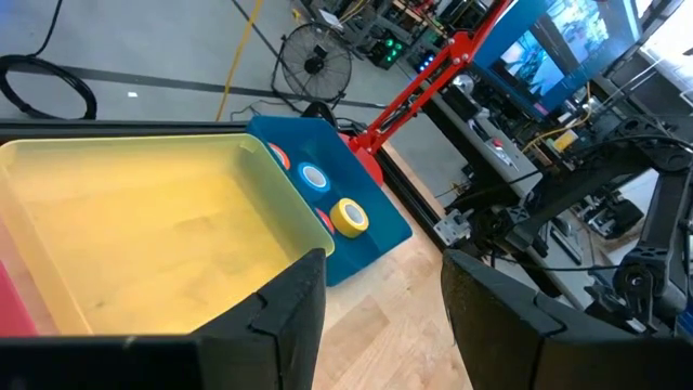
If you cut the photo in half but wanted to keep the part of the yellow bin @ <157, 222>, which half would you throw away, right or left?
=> Right.
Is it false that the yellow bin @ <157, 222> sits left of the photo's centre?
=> No.
